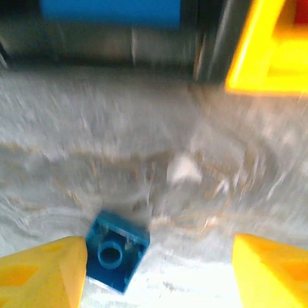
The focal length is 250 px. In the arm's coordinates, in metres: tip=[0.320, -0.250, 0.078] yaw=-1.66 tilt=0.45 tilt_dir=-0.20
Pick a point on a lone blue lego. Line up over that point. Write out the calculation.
Lone blue lego: at (116, 250)
Going straight down, the gripper lands at: (152, 211)
Gap right in the image ≈ -0.020 m
Gap up in the image ≈ -0.018 m
Image right, in the arm's axes = (cos(yaw), sin(yaw)) = (cos(-1.66), sin(-1.66)) = (-0.089, -0.996)
Image up, in the arm's axes = (-sin(yaw), cos(yaw)) = (0.996, -0.089)
Move = gap right * image right + gap up * image up = -0.020 * (-0.089, -0.996) + (-0.018) * (0.996, -0.089) = (-0.016, 0.022) m
New position = tip + move = (0.320, -0.250) + (-0.016, 0.022) = (0.304, -0.228) m
Length of the move = sqrt((-0.016)^2 + 0.022^2) = 0.027 m
Lined up already (within 0.02 m)? 0.027 >= 0.02, so no
